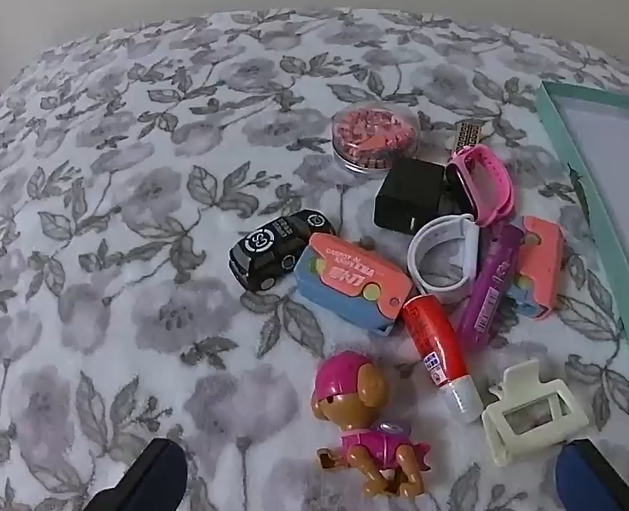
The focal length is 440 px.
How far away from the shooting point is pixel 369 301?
250mm

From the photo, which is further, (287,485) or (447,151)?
(447,151)

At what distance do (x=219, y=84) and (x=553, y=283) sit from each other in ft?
1.259

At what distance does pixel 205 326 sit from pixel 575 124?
379 mm

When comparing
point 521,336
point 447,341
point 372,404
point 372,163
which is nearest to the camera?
point 372,404

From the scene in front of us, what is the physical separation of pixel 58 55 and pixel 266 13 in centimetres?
38.1

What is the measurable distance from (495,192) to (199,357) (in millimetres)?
246

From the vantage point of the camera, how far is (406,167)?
30.3 centimetres

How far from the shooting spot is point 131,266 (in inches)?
12.11

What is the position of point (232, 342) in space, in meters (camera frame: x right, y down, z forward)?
(-0.051, 0.052, 0.262)

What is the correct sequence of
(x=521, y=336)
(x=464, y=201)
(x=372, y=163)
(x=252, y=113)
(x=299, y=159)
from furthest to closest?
(x=252, y=113), (x=299, y=159), (x=372, y=163), (x=464, y=201), (x=521, y=336)

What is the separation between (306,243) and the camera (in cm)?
28.0

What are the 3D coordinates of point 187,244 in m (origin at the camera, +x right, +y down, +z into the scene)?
(-0.094, -0.010, 0.314)

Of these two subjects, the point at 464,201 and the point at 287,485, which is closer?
the point at 287,485

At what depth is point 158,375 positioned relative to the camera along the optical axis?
0.254 meters

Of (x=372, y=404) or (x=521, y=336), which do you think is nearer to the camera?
(x=372, y=404)

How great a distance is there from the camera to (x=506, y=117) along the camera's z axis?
14.70 inches

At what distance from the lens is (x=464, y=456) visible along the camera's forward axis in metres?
0.207

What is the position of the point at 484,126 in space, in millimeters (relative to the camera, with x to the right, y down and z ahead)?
(151, -123, 367)

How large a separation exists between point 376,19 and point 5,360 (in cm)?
55.2

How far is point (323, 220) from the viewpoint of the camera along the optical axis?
0.973ft

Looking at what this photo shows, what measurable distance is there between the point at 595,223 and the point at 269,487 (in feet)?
0.940

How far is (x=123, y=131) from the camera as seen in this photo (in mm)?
418
